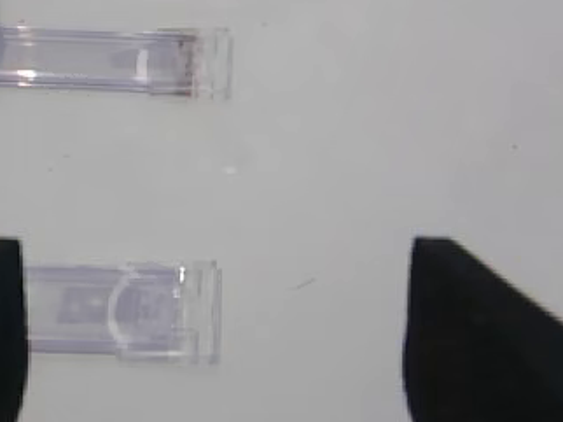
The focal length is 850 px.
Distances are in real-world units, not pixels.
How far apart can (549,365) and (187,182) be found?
0.291m

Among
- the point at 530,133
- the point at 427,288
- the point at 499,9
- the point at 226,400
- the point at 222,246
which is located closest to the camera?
the point at 427,288

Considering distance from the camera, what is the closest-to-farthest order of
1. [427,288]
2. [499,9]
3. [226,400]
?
[427,288] < [226,400] < [499,9]

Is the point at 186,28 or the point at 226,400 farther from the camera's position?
the point at 186,28

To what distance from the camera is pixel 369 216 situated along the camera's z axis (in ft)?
1.209

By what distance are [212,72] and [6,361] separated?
303 millimetres

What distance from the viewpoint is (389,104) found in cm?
39.9

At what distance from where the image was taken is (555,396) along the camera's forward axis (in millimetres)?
81

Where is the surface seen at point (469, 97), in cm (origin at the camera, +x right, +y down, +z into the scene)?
(8.8, -5.3, 40.4)

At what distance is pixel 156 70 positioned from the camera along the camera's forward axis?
0.399 meters

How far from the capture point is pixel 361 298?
34.9 cm

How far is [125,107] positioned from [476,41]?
0.575 feet

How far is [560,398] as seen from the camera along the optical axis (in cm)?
8.1

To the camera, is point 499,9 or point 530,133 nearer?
point 530,133

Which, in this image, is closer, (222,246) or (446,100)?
(222,246)

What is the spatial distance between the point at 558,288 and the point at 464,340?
0.272 m

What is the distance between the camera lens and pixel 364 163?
1.252 ft

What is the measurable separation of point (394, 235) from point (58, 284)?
139 mm

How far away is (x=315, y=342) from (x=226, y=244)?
5.4 cm

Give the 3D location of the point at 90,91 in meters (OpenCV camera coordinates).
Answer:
(-0.090, -0.055, 0.391)

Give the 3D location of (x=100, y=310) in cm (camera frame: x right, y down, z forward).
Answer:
(-7.1, 3.9, 33.8)

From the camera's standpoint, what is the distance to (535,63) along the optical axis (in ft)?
1.368

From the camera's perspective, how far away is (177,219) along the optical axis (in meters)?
0.361
